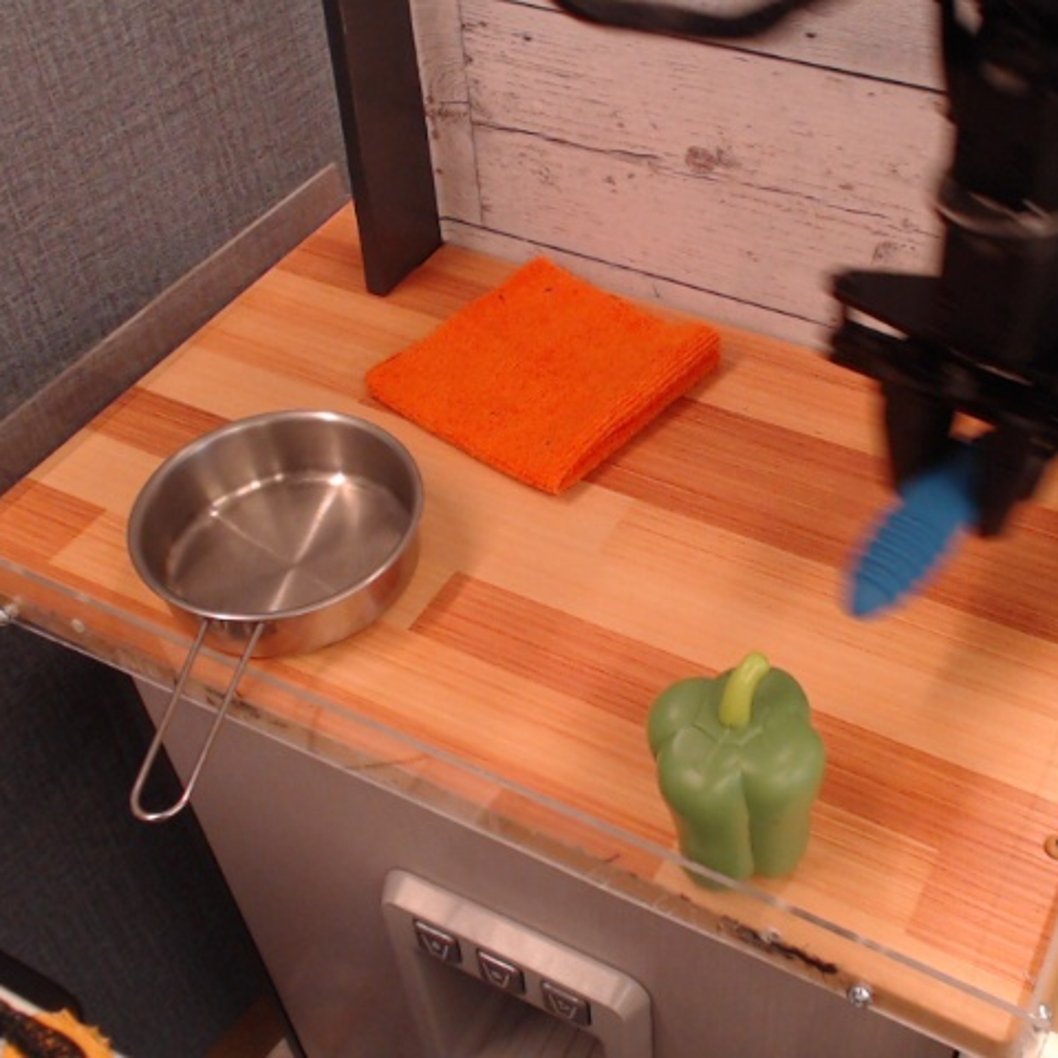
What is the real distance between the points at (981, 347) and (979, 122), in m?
0.07
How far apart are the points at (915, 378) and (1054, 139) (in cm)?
8.8
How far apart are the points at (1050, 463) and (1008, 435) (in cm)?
3.5
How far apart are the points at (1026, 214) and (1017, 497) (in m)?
0.09
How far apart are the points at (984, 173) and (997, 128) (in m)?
0.01
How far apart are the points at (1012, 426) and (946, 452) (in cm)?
5.4
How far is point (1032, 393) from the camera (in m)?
0.37
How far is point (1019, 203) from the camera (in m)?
0.33
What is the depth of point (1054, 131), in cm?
31.6
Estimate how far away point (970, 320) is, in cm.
36.5
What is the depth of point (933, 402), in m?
0.39
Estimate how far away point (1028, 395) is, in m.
0.38
